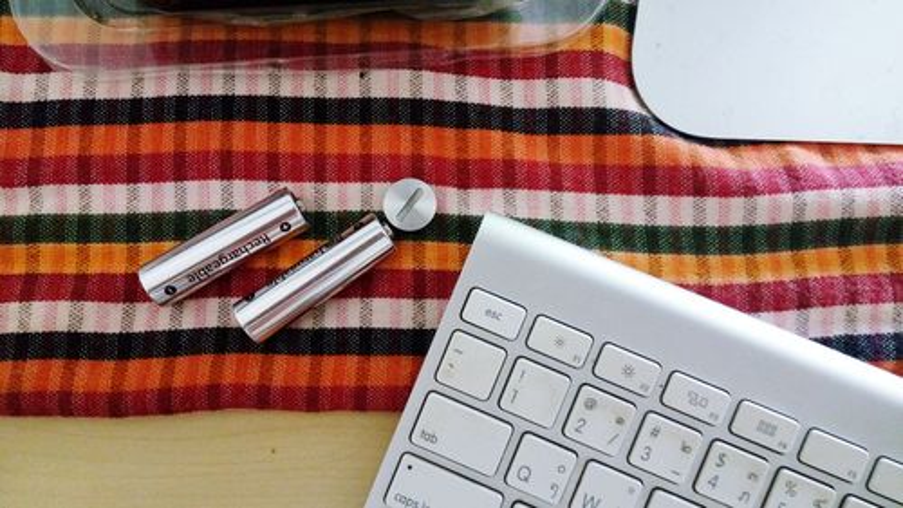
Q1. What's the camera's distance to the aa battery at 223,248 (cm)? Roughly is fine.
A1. 46 cm

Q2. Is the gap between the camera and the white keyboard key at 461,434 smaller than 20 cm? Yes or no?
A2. no

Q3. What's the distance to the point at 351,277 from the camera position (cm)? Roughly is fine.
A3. 46 cm

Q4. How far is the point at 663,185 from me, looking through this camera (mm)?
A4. 476 mm

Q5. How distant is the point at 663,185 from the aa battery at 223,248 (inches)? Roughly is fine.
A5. 5 in

